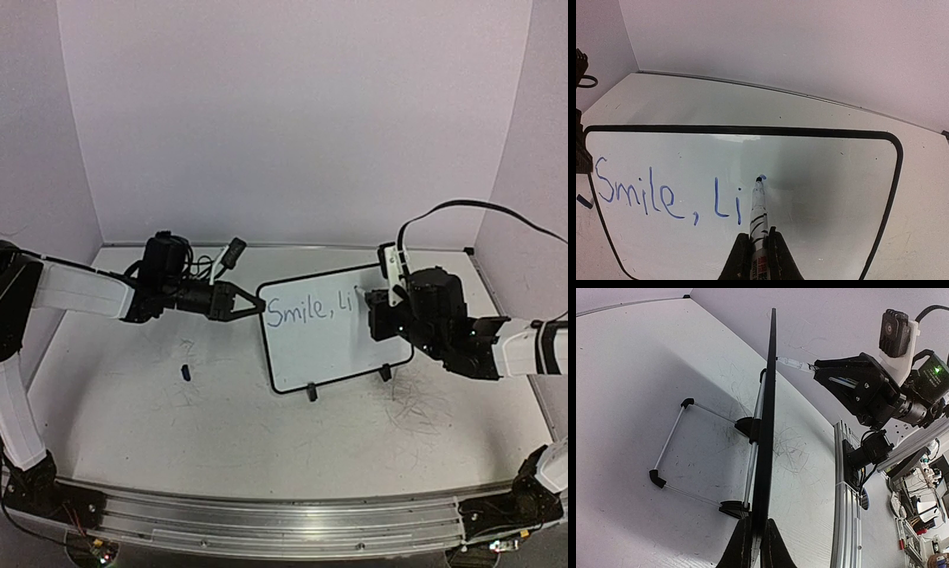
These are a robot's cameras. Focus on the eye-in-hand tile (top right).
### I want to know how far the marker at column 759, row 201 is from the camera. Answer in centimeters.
About 12.3 centimeters.

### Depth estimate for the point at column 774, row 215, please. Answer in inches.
5.9 inches.

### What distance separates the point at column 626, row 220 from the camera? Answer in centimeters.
It's 16.9 centimeters away.

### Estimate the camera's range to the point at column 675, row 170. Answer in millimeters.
About 150 millimeters.

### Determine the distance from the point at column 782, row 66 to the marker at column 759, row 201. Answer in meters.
roughly 0.464 meters

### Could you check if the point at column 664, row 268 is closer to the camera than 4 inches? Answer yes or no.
No

